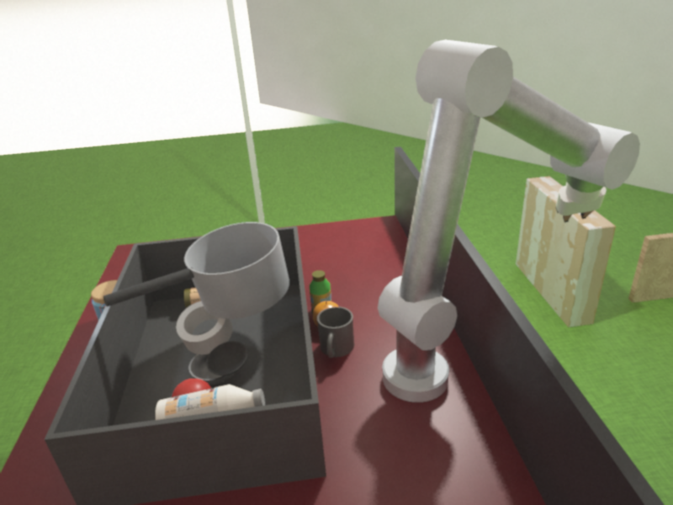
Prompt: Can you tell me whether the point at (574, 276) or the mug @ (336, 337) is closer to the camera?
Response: the mug @ (336, 337)

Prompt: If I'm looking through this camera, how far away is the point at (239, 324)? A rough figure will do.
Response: about 1238 mm

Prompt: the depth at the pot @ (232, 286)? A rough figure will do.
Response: about 1018 mm

